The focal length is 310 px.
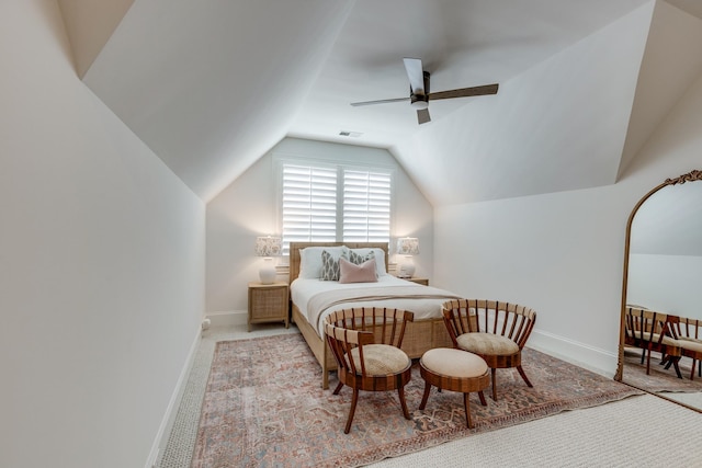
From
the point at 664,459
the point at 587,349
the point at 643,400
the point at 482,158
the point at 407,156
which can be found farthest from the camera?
the point at 407,156

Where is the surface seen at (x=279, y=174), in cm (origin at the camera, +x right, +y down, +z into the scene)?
(-108, -89, 475)

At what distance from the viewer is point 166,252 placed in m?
2.04

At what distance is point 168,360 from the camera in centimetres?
213

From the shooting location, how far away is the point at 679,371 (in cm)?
263

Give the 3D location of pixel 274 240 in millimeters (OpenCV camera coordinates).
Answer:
(-1087, 94, 4488)

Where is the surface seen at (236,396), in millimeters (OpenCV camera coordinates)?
(-922, 1306, 2533)

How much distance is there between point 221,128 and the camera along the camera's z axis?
208 cm

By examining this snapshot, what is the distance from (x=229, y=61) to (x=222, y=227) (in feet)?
11.1

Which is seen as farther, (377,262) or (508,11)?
(377,262)

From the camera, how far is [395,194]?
216 inches

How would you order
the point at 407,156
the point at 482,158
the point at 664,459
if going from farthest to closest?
the point at 407,156
the point at 482,158
the point at 664,459

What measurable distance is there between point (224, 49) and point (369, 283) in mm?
3174

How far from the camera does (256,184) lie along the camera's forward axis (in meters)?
4.67

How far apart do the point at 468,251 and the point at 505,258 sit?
2.32 feet

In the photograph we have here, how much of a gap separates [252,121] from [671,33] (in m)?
3.06

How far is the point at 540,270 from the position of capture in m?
3.78

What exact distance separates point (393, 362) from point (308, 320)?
4.27 ft

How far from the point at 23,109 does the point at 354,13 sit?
79.5 inches

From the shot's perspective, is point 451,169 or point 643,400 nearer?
point 643,400

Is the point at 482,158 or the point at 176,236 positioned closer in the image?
the point at 176,236

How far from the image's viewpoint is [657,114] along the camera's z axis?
260cm

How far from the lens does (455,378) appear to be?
6.91 ft
